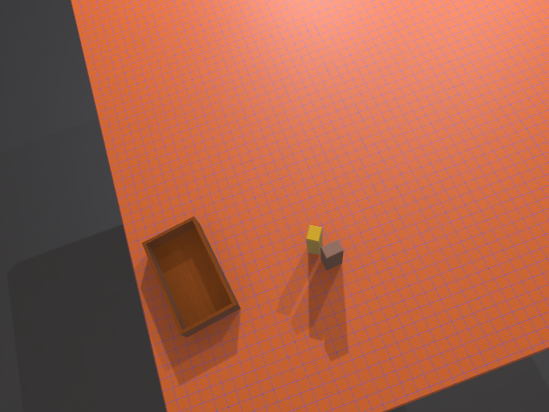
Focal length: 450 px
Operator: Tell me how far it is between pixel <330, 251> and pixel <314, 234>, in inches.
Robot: 1.1
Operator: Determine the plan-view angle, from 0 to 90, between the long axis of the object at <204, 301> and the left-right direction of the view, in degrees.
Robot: 63
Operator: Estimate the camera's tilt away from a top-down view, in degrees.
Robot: 22
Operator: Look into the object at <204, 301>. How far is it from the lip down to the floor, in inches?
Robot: 1.0
